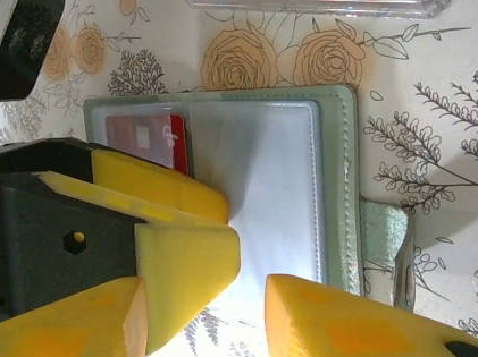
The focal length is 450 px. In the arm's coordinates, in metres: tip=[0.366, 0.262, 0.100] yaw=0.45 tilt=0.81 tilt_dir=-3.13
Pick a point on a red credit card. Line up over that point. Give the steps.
Red credit card: at (156, 139)
Where the gripper would land: (370, 206)
Error right in the picture ≈ -0.100 m
Error up in the picture ≈ 0.016 m
Picture right, in the arm's axes = (cos(yaw), sin(yaw)) = (cos(0.45), sin(0.45)) = (0.900, 0.435)
Picture up, in the arm's axes = (-sin(yaw), cos(yaw)) = (-0.435, 0.900)
Move = error right * picture right + error up * picture up = -0.100 * (0.900, 0.435) + 0.016 * (-0.435, 0.900) = (-0.097, -0.029) m
Goal = tip + move = (0.366, 0.262) + (-0.097, -0.029) = (0.269, 0.233) m
Distance to move = sqrt((-0.097)^2 + (-0.029)^2) = 0.101 m
Already lined up (within 0.02 m)? 0.101 >= 0.02, so no
